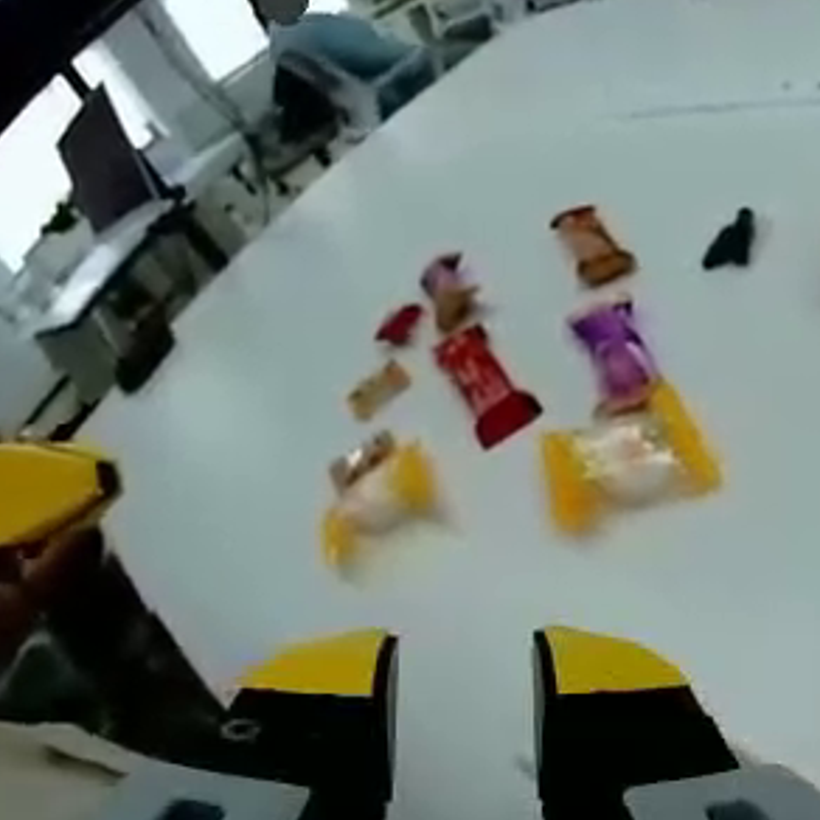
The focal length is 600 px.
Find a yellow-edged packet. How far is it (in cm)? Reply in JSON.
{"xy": [638, 459], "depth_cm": 23.8}
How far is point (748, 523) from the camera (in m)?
0.210
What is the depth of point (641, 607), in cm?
20.8
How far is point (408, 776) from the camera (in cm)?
19.5
